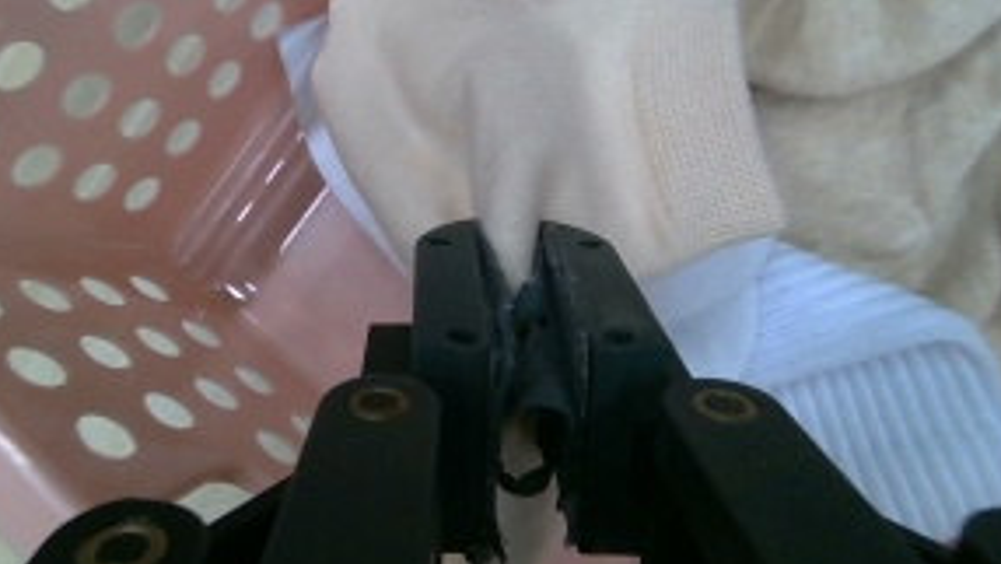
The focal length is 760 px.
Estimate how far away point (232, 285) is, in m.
0.18
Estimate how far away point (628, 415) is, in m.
0.08
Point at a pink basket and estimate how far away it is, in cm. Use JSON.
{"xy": [96, 285], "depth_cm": 14.4}
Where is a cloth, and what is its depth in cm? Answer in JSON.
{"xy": [533, 89], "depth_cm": 12.2}
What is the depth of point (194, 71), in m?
0.15
